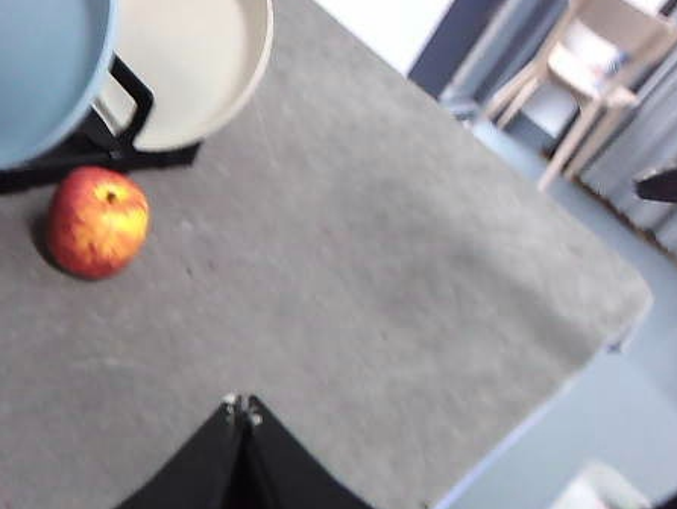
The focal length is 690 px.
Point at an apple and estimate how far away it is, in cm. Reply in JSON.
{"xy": [97, 227], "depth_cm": 46.2}
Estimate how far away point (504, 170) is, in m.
0.987
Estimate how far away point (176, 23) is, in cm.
63.1
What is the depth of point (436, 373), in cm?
59.8
